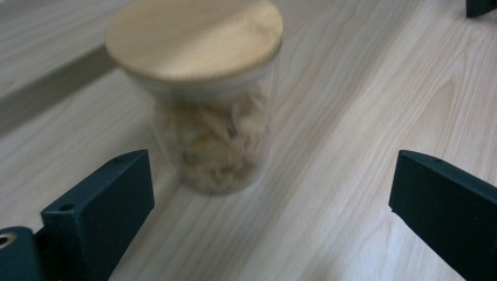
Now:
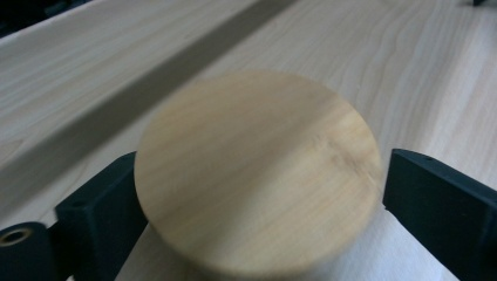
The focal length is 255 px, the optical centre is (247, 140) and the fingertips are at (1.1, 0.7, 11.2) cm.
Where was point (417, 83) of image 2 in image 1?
[369, 40]
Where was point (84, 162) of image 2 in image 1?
[71, 97]
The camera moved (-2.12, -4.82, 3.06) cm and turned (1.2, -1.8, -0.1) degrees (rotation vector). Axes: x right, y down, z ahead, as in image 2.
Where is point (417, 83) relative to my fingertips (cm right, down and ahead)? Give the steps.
Match in image 1: (369, 40)
Lens distortion: small
Without the rotation = (369, 40) rotated by (-1.2, 1.8, 0.1) degrees = (378, 45)
Disparity in x = 378 - 417 = -39 px
Pixels from centre = 378 - 247 = 131 px
Depth = (focal length · move right - pixels from centre · move ahead) / disparity = (255 · (-2.12) - 131 · 3.06) / (-39) = (-540.6 - 400.86) / (-39) = -941.46 / (-39) = 24.1 cm
Right of the camera ≈ 16.3 cm
Down from the camera ≈ -5.4 cm
Offset = (right, down, depth) - fingertips = (16.3, -5.4, 24.1) - (1.1, 0.7, 11.2) = (15.2, -6.1, 12.9) cm
Between the fingers? no
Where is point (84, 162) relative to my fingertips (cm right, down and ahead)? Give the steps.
Match in image 1: (71, 97)
Lens distortion: small
Without the rotation = (71, 97) rotated by (-1.2, 1.8, 0.1) degrees = (83, 103)
Disparity in y = 103 - 162 = -59 px
Pixels from centre = 103 - 140 = -37 px
Depth = (focal length · move down - pixels from centre · move ahead) / disparity = (255 · (-4.82) - (-37) · 3.06) / (-59) = (-1229.1 - (-113.22)) / (-59) = -1115.88 / (-59) = 18.9 cm
Right of the camera = (x - centre x) · depth / focal length = (84 - 247) · 18.9 / 255 = -12.1 cm
Down from the camera = (y - centre y) · depth / focal length = (162 - 140) · 18.9 / 255 = 1.6 cm
Offset = (right, down, depth) - fingertips = (-12.1, 1.6, 18.9) - (1.1, 0.7, 11.2) = (-13.2, 0.9, 7.7) cm
Between the fingers? no
